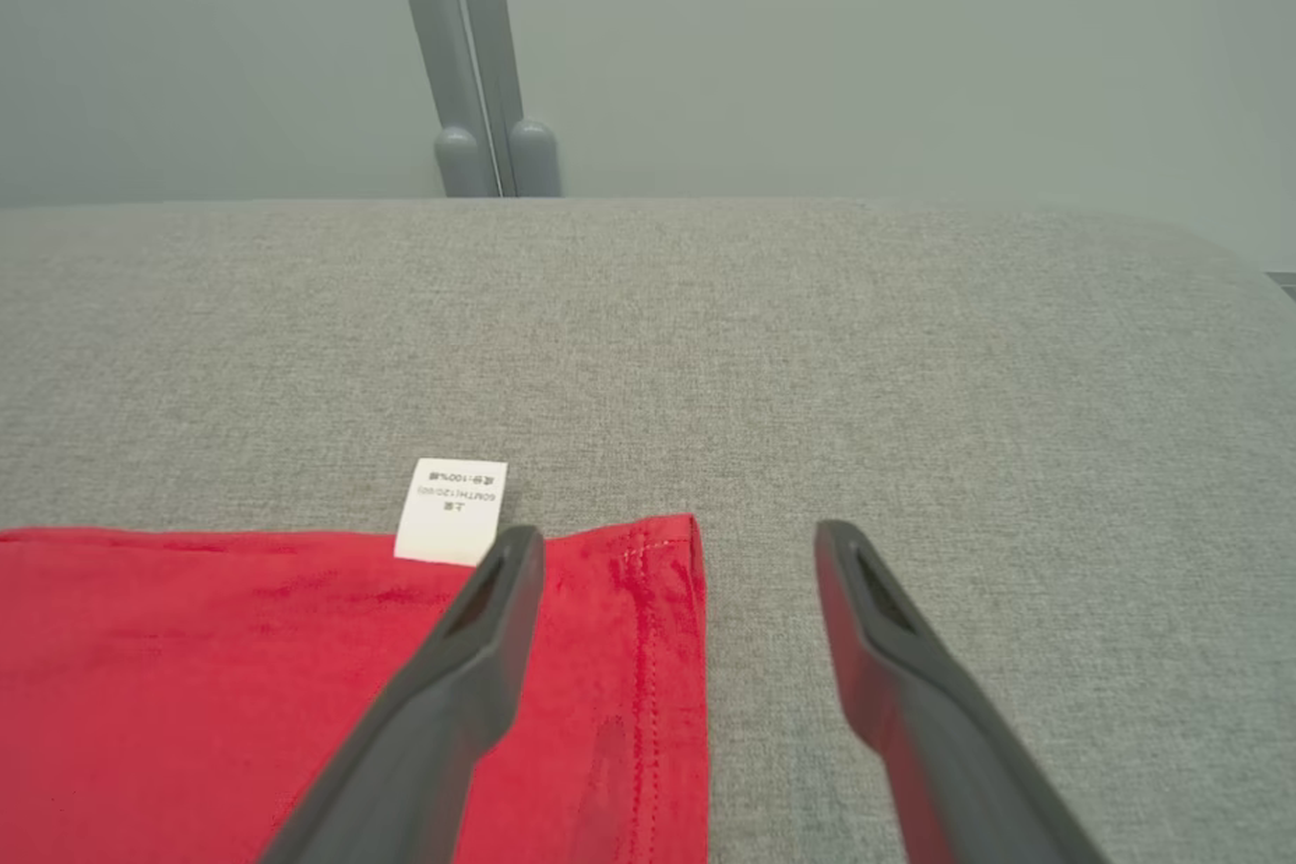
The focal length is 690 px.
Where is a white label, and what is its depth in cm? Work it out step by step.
Location: (447, 533)
Edge pixels: (406, 503), (498, 517)
Size in pixels = √((498 - 406)² + (517 - 503)²) = 93 px
True size ≈ 2.7 cm
Distance from the camera = focal length × true size / size in pixels = 690 × 2.7 / 93 = 20.0 cm
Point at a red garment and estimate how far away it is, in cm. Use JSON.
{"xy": [62, 701], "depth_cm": 16.6}
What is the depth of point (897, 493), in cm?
21.3
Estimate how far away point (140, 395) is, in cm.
22.9
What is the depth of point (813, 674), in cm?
18.0
